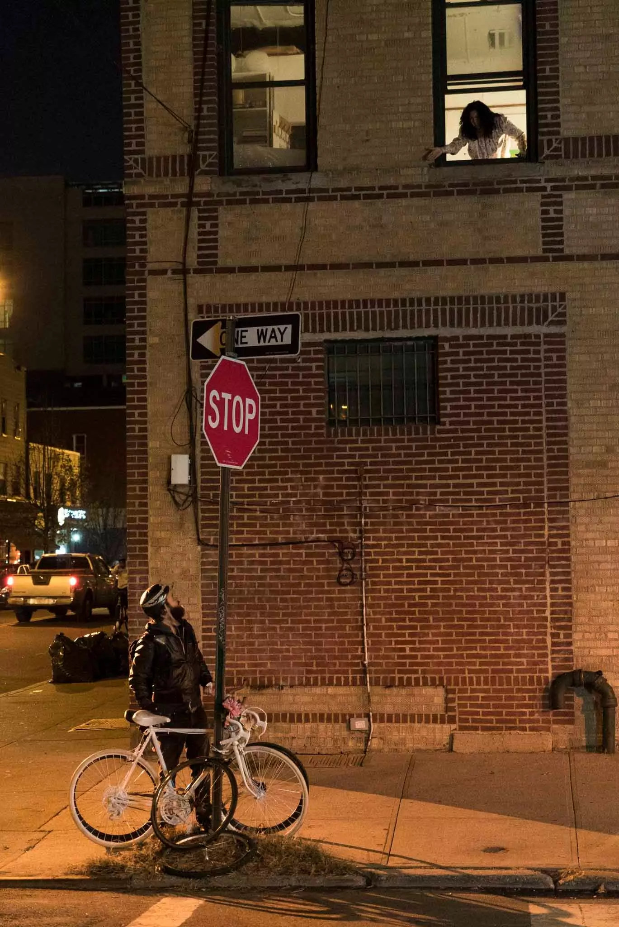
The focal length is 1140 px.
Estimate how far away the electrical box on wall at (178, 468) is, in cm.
1093.0
